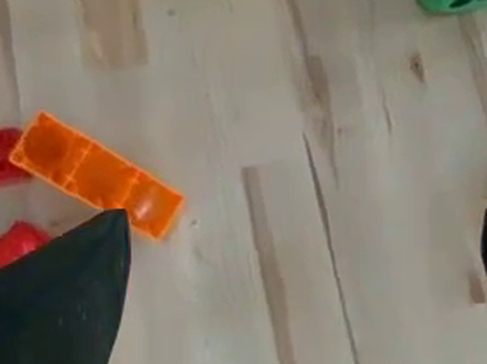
How long does the orange long block at column 56, row 152 measure from end to end, in centimeters? Round it. Leave out the unit.
10
Does the orange long block at column 56, row 152 surpass 7cm in width? Answer yes or no.
no
